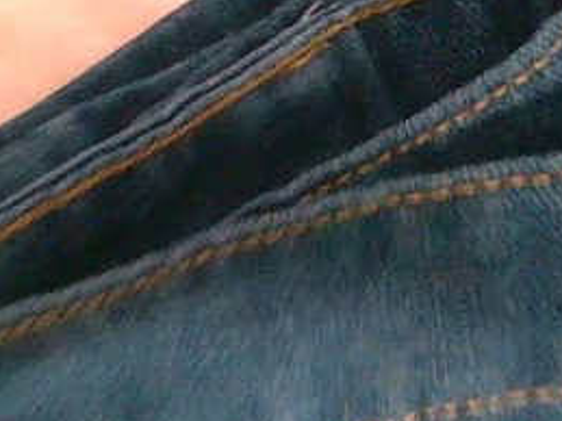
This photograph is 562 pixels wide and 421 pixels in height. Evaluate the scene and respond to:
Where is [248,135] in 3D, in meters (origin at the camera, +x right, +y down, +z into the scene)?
(-0.005, -0.012, 0.133)

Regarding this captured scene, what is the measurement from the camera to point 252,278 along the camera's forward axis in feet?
0.41

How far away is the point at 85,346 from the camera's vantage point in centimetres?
11.7

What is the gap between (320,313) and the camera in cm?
12.8

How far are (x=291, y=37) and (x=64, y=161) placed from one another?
4.0 centimetres

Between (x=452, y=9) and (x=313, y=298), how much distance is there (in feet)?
0.17

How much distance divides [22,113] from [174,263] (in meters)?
0.04

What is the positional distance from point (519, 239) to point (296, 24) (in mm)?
47

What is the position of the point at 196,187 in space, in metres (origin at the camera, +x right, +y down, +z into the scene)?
(-0.013, -0.004, 0.131)

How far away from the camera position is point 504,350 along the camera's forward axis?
0.13 metres

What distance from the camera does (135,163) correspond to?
0.406ft

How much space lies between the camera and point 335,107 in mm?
139

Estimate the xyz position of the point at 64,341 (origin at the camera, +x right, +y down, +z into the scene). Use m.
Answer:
(-0.030, 0.018, 0.116)

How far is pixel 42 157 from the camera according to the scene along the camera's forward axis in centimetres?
12.6

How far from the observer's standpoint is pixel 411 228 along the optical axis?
126mm

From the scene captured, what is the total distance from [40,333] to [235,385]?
29 mm

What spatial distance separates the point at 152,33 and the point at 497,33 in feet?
0.19

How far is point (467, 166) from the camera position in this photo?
0.419 ft
